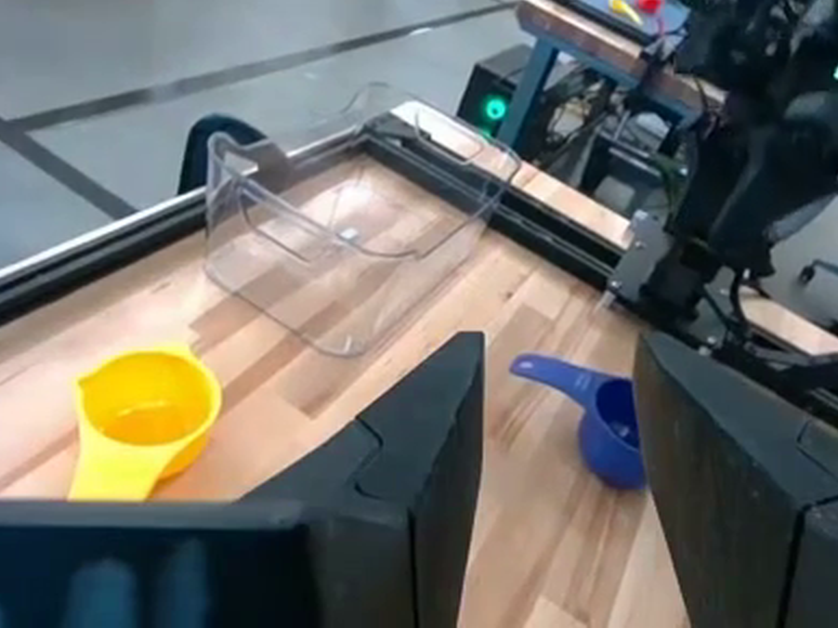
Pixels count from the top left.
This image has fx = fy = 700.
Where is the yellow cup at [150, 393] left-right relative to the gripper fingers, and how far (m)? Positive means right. -0.219
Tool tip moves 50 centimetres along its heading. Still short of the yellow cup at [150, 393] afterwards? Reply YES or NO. NO.
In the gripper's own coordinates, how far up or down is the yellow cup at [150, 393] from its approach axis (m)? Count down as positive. 0.167
